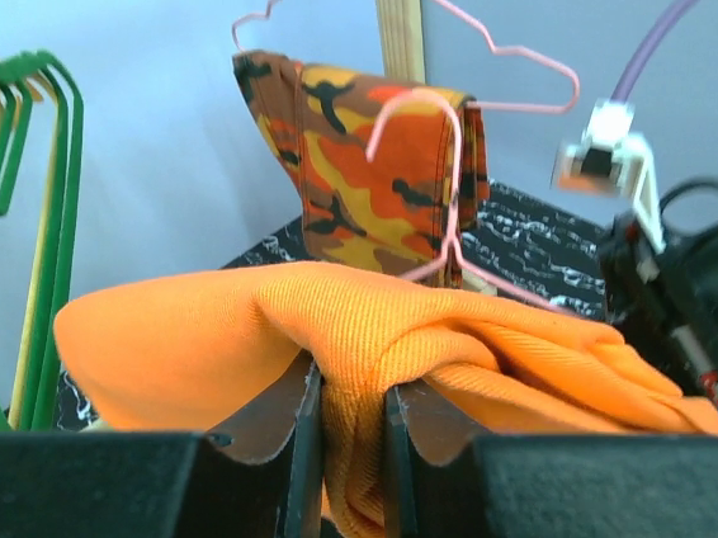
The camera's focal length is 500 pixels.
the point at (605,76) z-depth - 69.4 centimeters
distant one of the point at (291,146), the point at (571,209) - the point at (571,209)
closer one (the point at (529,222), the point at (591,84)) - the point at (591,84)
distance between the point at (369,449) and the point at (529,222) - 78.4 centimeters
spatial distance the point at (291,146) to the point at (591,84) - 45.1 centimeters
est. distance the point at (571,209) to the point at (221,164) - 58.1 centimeters
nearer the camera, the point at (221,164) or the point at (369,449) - the point at (369,449)
